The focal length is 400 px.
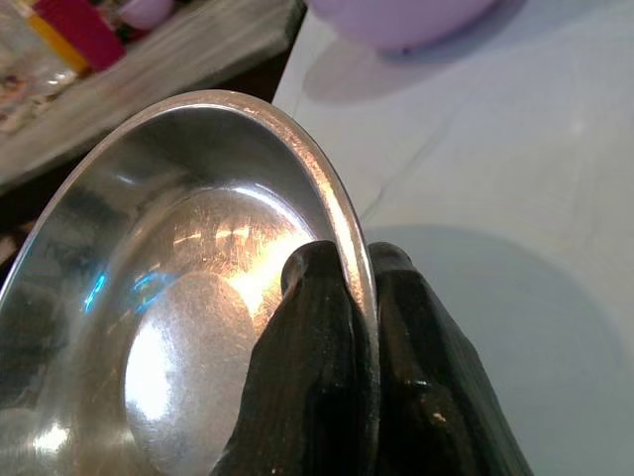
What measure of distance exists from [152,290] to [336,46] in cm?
23.0

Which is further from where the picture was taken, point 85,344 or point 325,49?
point 325,49

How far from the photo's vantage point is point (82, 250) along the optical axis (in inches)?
6.50

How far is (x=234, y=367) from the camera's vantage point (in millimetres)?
127

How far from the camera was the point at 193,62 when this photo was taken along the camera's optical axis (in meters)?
0.513

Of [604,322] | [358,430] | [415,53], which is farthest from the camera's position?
[415,53]

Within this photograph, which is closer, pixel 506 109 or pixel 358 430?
pixel 358 430

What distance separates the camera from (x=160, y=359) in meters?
0.148

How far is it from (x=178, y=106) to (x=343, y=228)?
0.078m

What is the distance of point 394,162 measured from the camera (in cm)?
19.4

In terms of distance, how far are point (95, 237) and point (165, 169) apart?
1.73 inches

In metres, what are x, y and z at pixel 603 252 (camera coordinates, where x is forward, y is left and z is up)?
(0.123, -0.088, -0.006)

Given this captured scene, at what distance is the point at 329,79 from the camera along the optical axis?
0.277 metres

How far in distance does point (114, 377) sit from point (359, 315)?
0.132 meters

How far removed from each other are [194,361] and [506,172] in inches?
5.37

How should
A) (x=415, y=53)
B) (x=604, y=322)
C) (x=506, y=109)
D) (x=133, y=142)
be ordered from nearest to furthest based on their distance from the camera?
(x=604, y=322), (x=133, y=142), (x=506, y=109), (x=415, y=53)

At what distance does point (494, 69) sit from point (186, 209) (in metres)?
0.159

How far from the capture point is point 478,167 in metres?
0.166

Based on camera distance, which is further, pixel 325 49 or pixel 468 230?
pixel 325 49

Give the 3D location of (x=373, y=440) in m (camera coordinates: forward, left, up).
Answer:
(0.064, -0.009, -0.033)

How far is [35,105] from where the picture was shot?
0.908 meters

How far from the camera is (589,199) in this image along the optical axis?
134 millimetres

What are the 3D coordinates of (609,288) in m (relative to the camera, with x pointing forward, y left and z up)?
(0.116, -0.085, -0.016)
